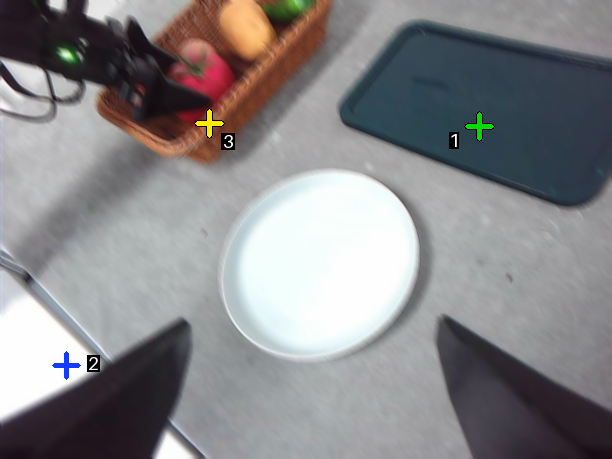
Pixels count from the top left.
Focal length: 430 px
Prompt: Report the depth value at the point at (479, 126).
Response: About 417 millimetres.

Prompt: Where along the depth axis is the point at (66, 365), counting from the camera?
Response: 433 millimetres or so.

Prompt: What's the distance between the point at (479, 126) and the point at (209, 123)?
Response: About 270 millimetres, straight-line.

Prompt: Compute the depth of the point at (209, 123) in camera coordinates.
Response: 446 millimetres or so.

